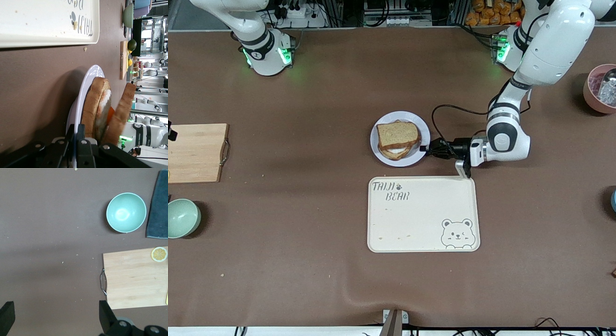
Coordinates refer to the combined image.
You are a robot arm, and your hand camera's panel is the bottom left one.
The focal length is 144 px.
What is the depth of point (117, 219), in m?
0.530
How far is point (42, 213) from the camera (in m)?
0.561
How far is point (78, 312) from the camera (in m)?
0.614
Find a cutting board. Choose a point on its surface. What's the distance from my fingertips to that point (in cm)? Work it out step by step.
Where the fingertips would meet: at (57, 303), depth ≈ 16.4 cm
Cutting board: at (140, 278), depth ≈ 55.9 cm
Ahead = object depth − fingertip depth = 55.9 − 16.4 = 39.5 cm
Right of the fingertips ≈ 30.0 cm
Down from the fingertips ≈ 4.9 cm
Distance = √(ahead² + right² + down²) = √(39.5² + 30.0² + 4.9²) = 49.8 cm
